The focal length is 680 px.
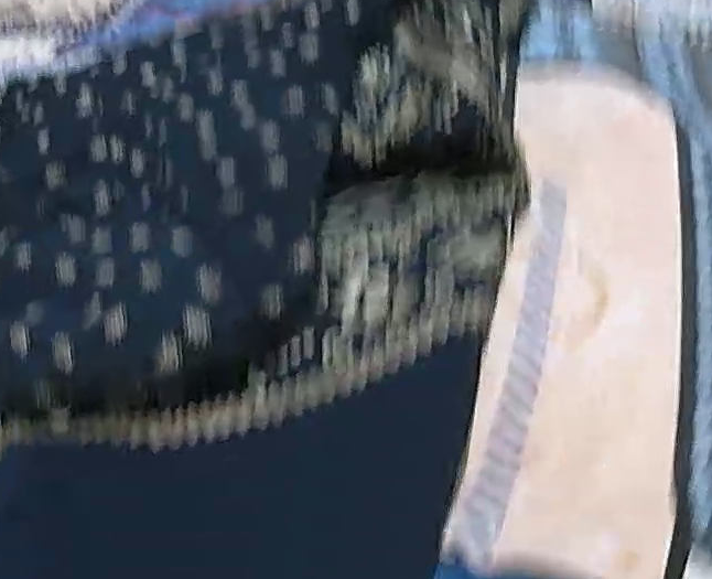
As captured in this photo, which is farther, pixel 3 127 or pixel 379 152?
pixel 3 127

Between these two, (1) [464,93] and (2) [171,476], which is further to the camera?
(1) [464,93]

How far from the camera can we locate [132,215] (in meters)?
0.31

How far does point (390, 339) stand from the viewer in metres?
0.25

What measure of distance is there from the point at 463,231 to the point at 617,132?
11.6 centimetres

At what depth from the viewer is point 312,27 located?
0.38 m

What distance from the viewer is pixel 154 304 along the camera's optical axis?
0.26m

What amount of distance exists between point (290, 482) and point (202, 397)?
0.06 m

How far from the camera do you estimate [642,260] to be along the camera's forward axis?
287mm

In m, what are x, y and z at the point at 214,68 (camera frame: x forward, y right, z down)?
(0.377, -0.078, -0.131)

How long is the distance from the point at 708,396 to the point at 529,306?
3.17 inches

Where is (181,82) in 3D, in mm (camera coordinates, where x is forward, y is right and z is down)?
(382, -99, -126)

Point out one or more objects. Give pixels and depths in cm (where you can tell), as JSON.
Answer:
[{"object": "bed", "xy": [601, 328], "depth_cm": 26.3}, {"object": "navy garment", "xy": [138, 504]}]

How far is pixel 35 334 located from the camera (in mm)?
258

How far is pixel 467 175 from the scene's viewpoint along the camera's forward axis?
323 millimetres

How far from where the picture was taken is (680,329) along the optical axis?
258 mm

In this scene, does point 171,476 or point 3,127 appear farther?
point 3,127

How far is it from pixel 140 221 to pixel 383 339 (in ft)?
0.43
